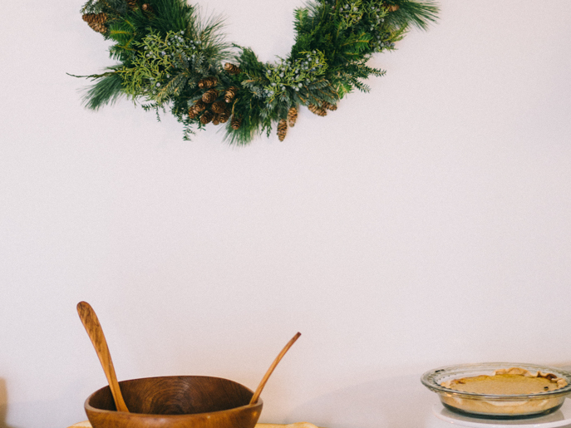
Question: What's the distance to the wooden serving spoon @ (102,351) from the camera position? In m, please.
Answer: Around 1.553 metres.

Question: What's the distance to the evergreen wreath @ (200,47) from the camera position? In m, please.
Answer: Around 1.845 metres.

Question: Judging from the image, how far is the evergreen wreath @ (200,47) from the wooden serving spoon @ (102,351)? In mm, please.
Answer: It comes to 592 millimetres.

